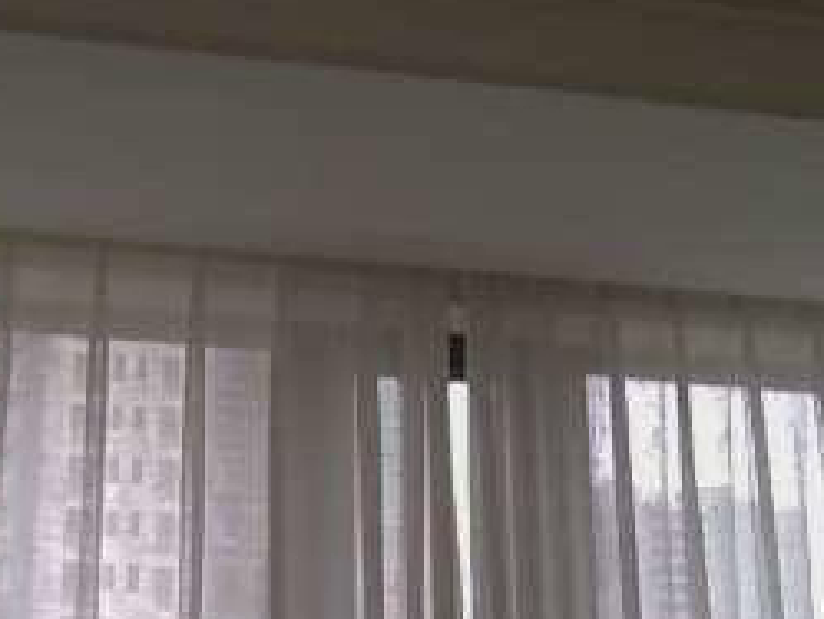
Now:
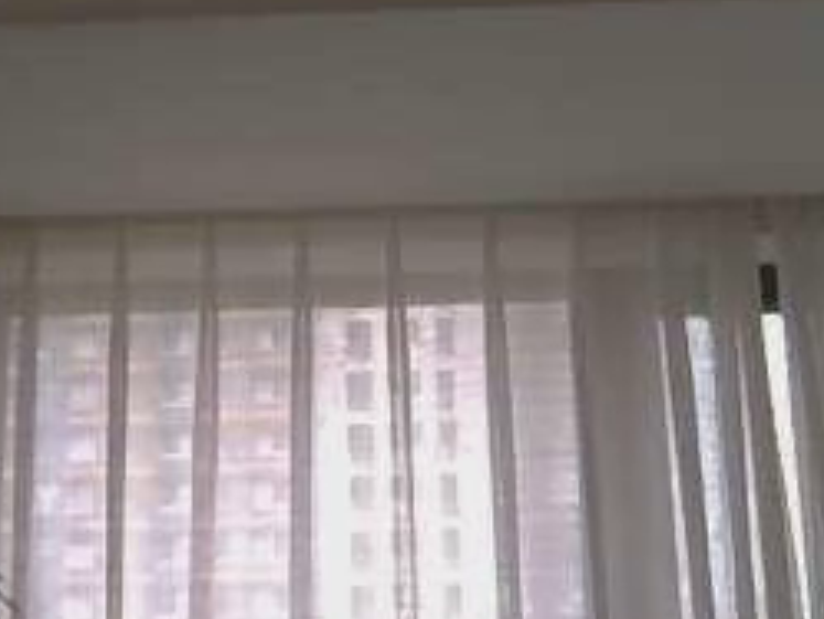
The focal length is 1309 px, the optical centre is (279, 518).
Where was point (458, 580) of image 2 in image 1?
[143, 616]
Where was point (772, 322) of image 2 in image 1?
[457, 389]
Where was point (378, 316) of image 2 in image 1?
[80, 347]
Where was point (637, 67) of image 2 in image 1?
[341, 132]
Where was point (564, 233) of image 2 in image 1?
[269, 284]
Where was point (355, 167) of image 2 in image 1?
[65, 194]
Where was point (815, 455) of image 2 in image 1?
[488, 518]
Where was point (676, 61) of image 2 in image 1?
[378, 130]
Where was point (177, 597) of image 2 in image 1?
out of view
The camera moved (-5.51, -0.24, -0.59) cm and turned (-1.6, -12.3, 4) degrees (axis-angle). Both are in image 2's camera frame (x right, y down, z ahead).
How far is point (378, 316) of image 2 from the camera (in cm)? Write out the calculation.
In image 1: (80, 347)
Lens distortion: small
Without the rotation = (80, 347) rotated by (1.6, 12.3, -4) degrees = (350, 316)
Parallax in x = 350 - 378 = -28 px
Pixels from centre = 350 - 279 = 71 px
Depth = (focal length * move right - pixels from centre * move ahead) / parallax = (1309 * (-5.51) - 71 * (-0.59)) / (-28) = (-7212.59 - (-41.89)) / (-28) = -7170.7 / (-28) = 256.1 cm
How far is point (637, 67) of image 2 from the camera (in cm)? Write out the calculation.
In image 1: (341, 132)
Lens distortion: small
Without the rotation = (341, 132) rotated by (1.6, 12.3, -4) degrees = (602, 65)
Parallax in x = 602 - 637 = -35 px
Pixels from centre = 602 - 279 = 323 px
Depth = (focal length * move right - pixels from centre * move ahead) / parallax = (1309 * (-5.51) - 323 * (-0.59)) / (-35) = (-7212.59 - (-190.57)) / (-35) = -7022.02 / (-35) = 200.6 cm
